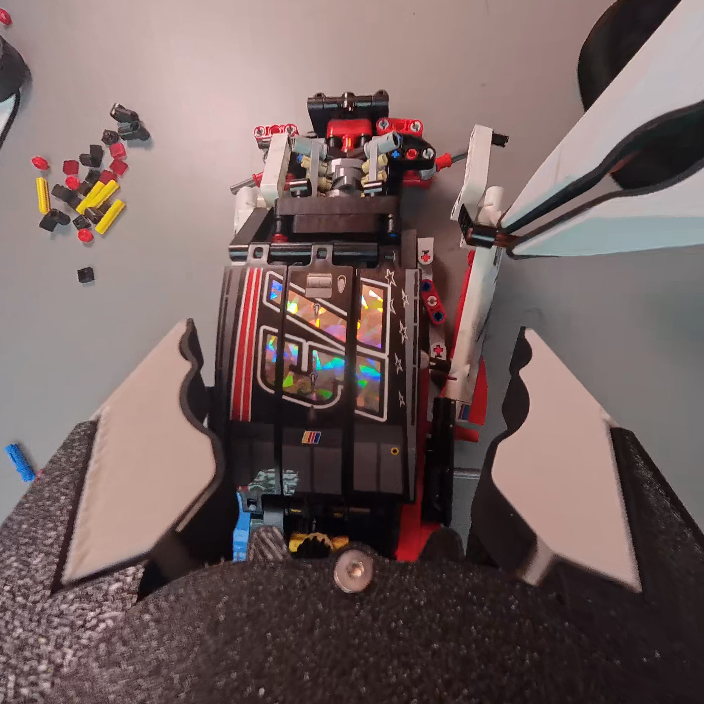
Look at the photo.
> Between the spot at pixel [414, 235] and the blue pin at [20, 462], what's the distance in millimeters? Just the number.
248
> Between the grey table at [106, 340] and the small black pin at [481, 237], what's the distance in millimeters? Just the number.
213
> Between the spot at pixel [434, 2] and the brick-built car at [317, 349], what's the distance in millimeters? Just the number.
235
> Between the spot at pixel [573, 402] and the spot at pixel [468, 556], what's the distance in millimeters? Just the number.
115
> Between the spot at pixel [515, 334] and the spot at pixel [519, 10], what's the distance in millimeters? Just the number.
192
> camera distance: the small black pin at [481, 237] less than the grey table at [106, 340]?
Yes.
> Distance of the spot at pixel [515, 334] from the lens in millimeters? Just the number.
178
